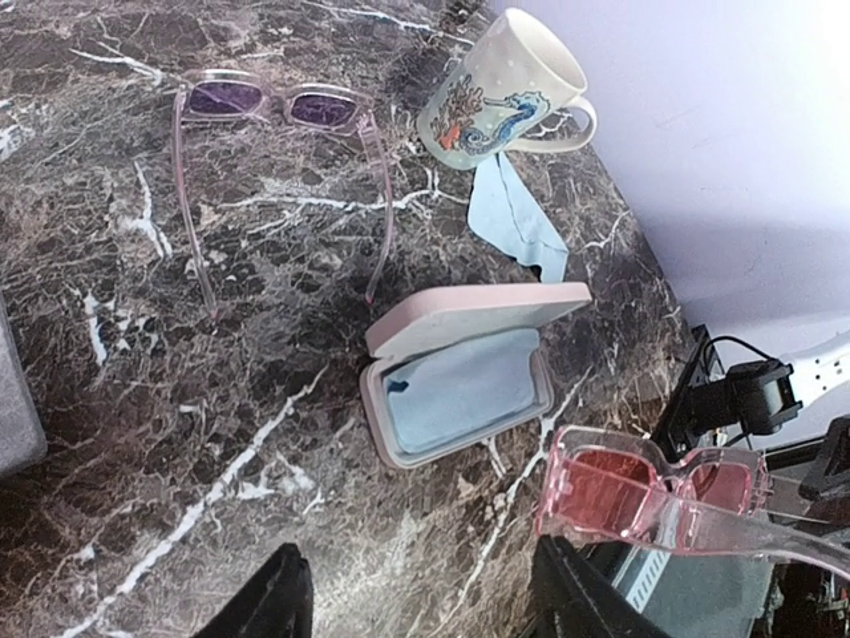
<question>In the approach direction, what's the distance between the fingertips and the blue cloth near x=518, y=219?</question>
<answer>37.4 centimetres</answer>
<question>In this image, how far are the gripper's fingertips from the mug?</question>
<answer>32.7 centimetres</answer>
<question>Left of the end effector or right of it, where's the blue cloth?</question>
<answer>right</answer>
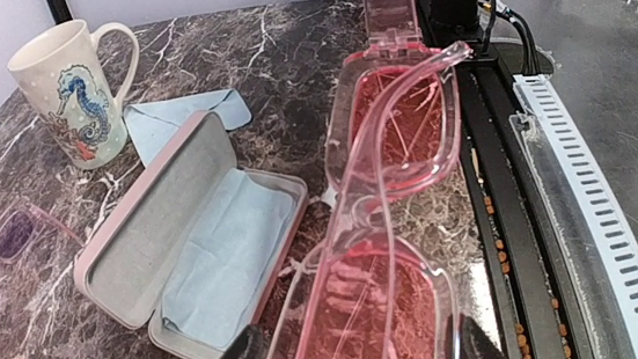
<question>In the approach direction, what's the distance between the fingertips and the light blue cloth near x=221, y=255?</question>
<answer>14.6 centimetres</answer>
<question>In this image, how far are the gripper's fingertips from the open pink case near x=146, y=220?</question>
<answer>19.0 centimetres</answer>
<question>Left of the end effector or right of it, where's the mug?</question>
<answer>left</answer>
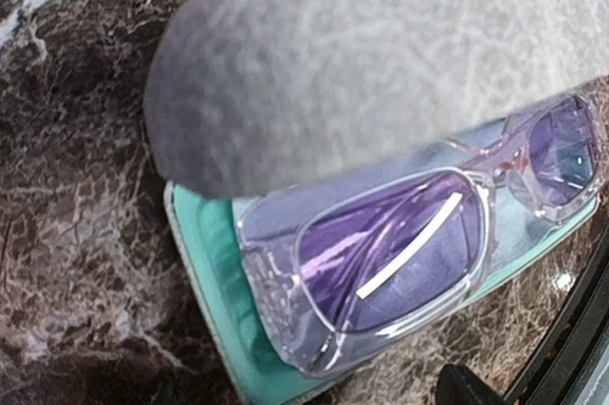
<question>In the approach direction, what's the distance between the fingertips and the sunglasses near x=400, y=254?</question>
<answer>1.7 centimetres</answer>
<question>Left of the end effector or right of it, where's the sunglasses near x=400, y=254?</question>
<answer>right</answer>
